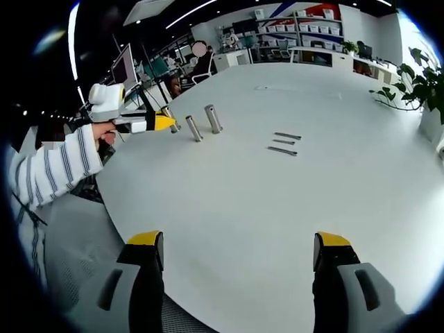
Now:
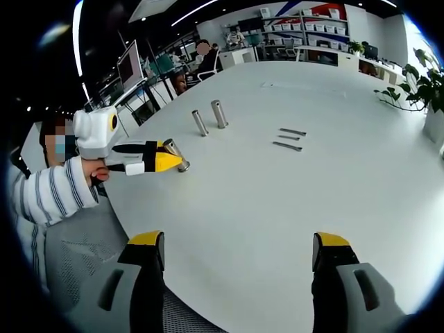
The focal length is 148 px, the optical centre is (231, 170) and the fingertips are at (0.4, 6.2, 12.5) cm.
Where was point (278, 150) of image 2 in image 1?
[273, 155]
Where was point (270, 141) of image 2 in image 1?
[265, 145]
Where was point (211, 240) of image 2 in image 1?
[208, 244]
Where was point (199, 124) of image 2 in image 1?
[193, 129]
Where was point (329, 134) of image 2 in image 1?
[325, 137]
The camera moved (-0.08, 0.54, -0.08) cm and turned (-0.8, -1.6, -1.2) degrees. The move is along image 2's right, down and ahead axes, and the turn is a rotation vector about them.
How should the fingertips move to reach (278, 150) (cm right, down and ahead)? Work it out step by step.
In image 1: (273, 155)
Lens distortion: small
Without the rotation = (273, 155) rotated by (0.8, 1.6, 1.2) degrees = (278, 154)
Parallax in y = 154 - 150 = 4 px, too small to triangulate
Estimated depth ≈ 23.7 cm
Right of the camera ≈ 7.9 cm
Down from the camera ≈ -3.3 cm
From the fingertips = (right, down, depth) - fingertips = (7.9, -3.3, 23.7) - (0.4, 6.2, 12.5) = (7.5, -9.5, 11.2) cm
Between the fingers? no
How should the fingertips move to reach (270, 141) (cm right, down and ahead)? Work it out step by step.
In image 1: (265, 145)
Lens distortion: small
Without the rotation = (265, 145) rotated by (0.8, 1.6, 1.2) degrees = (270, 143)
Parallax in y = 143 - 141 = 2 px, too small to triangulate
Estimated depth ≈ 25.8 cm
Right of the camera ≈ 7.1 cm
Down from the camera ≈ -5.3 cm
From the fingertips = (right, down, depth) - fingertips = (7.1, -5.3, 25.8) - (0.4, 6.2, 12.5) = (6.7, -11.5, 13.3) cm
Between the fingers? no
